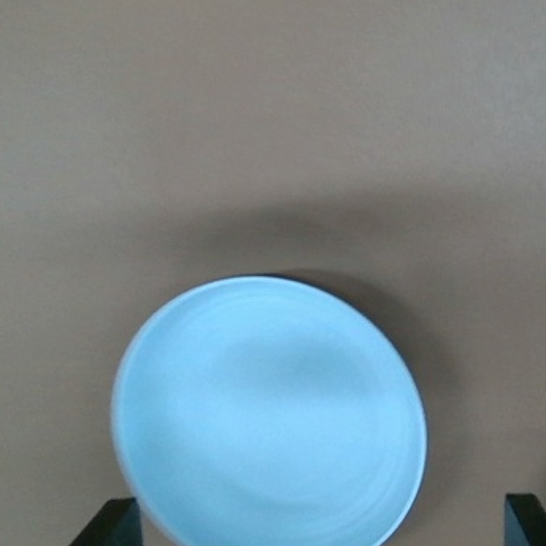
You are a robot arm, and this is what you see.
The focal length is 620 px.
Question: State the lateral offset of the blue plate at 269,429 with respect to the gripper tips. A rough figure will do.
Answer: left by 2 inches

